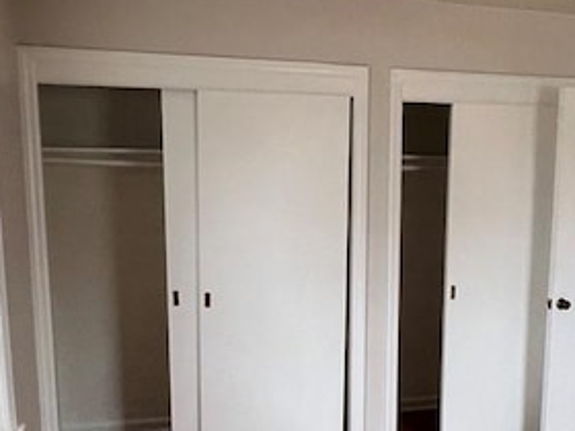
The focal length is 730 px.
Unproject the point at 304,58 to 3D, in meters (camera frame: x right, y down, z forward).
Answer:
(0.09, -0.72, 3.53)

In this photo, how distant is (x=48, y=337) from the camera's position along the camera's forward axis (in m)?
3.38

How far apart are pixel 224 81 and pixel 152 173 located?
3.05 ft

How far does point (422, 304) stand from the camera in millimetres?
4559

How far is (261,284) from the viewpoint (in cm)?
358

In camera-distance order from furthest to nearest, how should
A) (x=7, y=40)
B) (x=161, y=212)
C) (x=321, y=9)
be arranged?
(x=161, y=212) > (x=321, y=9) > (x=7, y=40)

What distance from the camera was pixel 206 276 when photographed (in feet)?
11.6

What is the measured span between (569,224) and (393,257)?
3.00ft

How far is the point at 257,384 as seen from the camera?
3624mm

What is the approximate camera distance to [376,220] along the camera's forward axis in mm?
3650

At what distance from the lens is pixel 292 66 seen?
3512mm

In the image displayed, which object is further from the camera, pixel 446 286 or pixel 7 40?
pixel 446 286

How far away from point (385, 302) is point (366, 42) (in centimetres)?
128

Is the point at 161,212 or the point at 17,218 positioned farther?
the point at 161,212

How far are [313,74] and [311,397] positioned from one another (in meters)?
1.60

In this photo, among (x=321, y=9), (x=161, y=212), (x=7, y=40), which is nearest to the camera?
(x=7, y=40)

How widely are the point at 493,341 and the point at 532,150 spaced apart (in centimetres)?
104

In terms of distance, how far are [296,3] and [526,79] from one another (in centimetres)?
125

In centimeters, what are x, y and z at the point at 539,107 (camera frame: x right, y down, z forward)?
(132, -55, 381)

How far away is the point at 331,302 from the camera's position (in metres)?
3.66

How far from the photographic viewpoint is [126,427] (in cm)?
426

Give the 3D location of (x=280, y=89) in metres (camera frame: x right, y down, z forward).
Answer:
(-0.02, -0.58, 3.52)
